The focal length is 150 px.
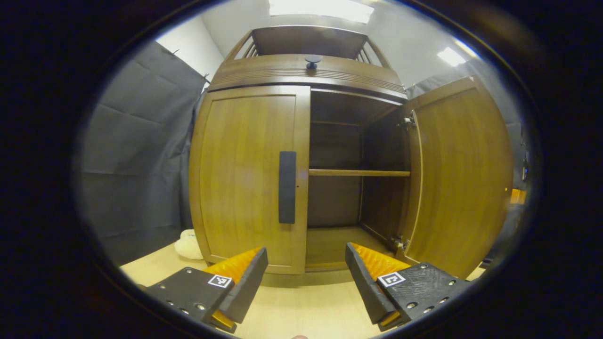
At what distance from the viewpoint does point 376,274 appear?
0.066 metres

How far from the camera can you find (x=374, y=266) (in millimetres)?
77

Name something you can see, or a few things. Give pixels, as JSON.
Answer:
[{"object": "cabinet", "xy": [301, 75]}]
